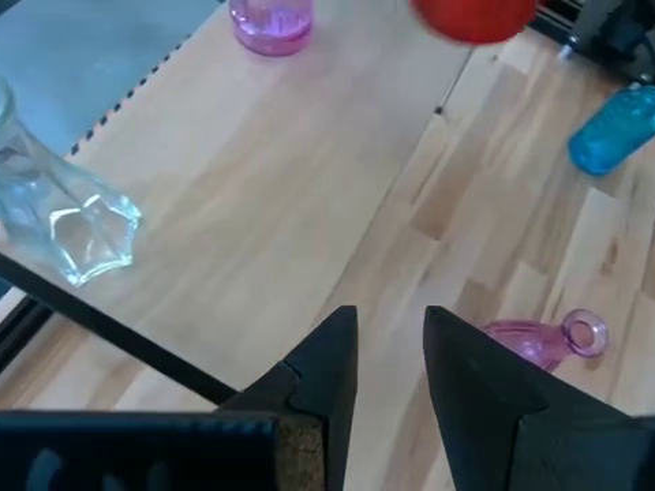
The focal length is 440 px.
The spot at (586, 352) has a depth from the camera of 29.1 centimetres.
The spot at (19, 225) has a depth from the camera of 22.9 centimetres.
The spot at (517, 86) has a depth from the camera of 57.0 centimetres.
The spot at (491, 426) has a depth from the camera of 6.7 centimetres.
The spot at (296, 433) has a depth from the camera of 4.0 centimetres.
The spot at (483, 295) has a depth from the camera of 45.6 centimetres.
